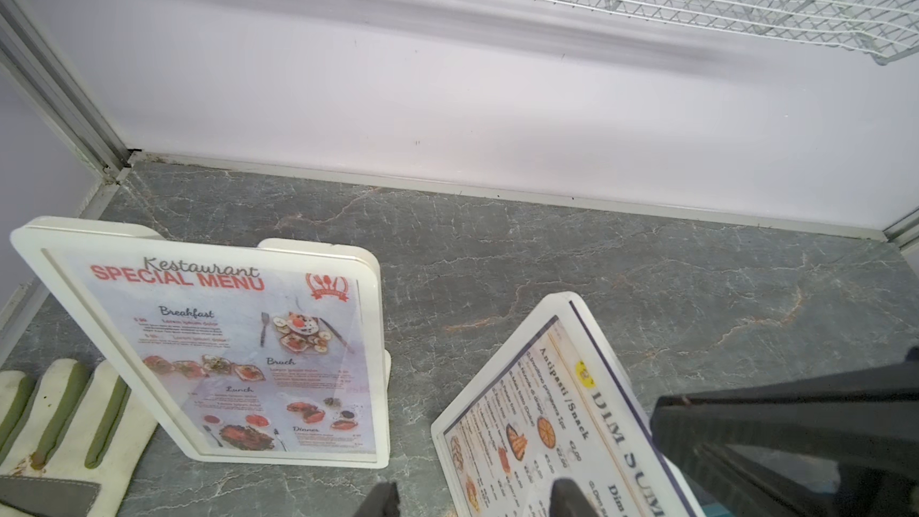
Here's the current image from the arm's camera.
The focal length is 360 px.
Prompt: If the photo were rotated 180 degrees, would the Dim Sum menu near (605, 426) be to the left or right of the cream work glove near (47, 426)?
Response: Left

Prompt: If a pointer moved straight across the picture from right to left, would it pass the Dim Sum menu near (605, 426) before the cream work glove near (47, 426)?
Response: Yes

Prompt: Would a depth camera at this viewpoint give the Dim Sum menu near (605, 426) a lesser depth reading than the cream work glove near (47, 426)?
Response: Yes

